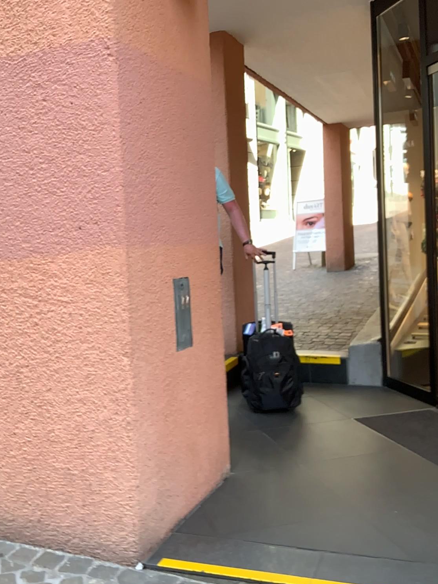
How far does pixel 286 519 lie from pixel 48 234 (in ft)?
4.83

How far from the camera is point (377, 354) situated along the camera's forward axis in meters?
4.73

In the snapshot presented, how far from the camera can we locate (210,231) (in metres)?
3.00

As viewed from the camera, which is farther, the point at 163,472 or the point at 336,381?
the point at 336,381

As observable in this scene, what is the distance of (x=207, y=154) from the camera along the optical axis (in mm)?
2920

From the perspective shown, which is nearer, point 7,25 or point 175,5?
point 7,25

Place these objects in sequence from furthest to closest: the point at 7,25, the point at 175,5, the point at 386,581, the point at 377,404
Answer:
the point at 377,404 > the point at 175,5 > the point at 7,25 > the point at 386,581

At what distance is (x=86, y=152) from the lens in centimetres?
225

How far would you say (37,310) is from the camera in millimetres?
2379

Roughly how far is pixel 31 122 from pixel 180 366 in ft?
3.75

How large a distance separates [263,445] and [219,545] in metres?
1.14

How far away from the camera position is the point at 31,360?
241 centimetres

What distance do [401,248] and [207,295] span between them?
2.06m

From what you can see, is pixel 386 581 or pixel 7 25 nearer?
pixel 386 581

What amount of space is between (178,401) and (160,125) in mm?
1133

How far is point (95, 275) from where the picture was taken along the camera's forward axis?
7.49 feet

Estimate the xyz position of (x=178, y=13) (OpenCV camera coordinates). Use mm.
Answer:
(-177, -1203, 2695)

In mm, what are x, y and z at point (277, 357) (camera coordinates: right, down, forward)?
(384, 429, 4138)

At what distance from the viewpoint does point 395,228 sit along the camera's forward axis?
447 centimetres

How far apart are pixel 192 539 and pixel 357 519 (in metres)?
0.66

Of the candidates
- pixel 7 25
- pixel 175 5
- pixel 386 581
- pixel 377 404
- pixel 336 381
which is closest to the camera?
pixel 386 581

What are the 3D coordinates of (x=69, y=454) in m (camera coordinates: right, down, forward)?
(-0.56, 0.61, 2.38)

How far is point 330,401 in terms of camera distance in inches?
176
